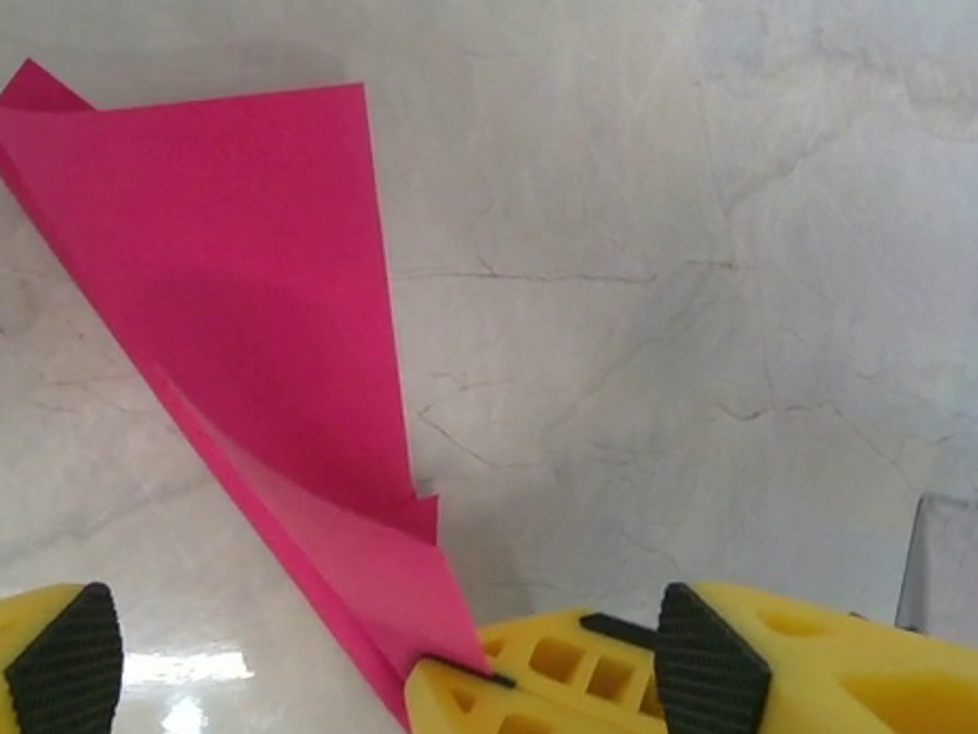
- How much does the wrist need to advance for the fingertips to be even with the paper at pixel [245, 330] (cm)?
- Along the tool axis, the paper at pixel [245, 330] sits beyond the tool tip by 8.9 cm.
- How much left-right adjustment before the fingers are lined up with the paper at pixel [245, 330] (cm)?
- Centering the tool tip on the paper at pixel [245, 330] calls for a sideways translation of 2.9 cm left.
